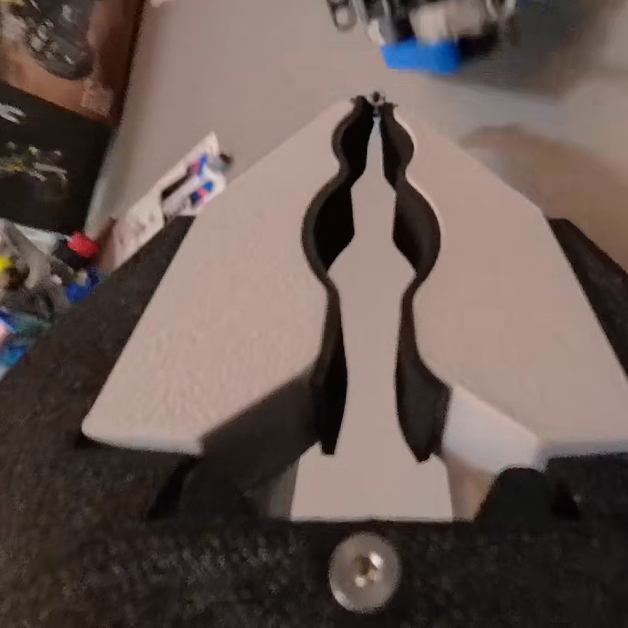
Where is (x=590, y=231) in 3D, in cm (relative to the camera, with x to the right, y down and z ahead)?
(7.1, -2.2, 14.4)

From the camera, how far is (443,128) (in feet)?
0.597

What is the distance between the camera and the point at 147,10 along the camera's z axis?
366mm

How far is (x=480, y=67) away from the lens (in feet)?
0.574

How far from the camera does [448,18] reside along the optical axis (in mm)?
129

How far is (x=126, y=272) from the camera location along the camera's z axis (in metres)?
0.090

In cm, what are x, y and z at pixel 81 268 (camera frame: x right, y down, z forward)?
(-12.2, -2.9, 32.8)

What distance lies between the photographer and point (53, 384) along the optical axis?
0.254 ft

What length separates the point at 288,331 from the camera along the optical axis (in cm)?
8.1

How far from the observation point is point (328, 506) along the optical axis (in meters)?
0.191

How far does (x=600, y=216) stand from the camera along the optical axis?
0.468 ft
